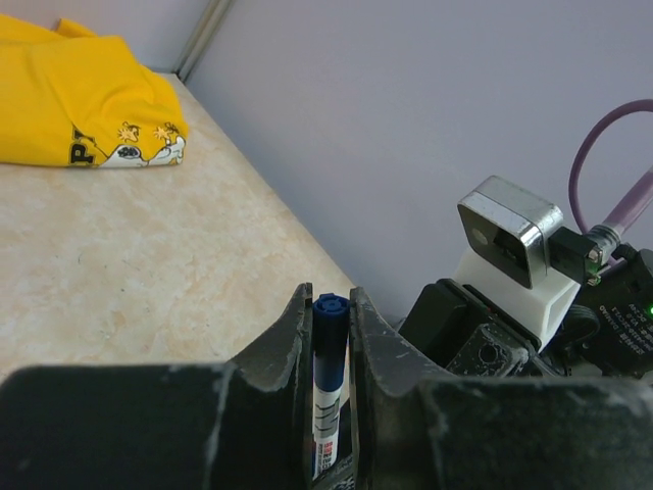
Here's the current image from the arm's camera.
Of point (155, 29) and point (511, 19), the more distant from the viewpoint is point (155, 29).
The scene depth at point (281, 112) is 81.6 cm.
Point (281, 112) and point (243, 263) are 36.0 cm apart.
Given point (243, 263) and point (104, 469), the farther one from the lens is point (243, 263).
Weighing point (421, 117) against point (605, 95) for camera distance, the nearer is point (605, 95).
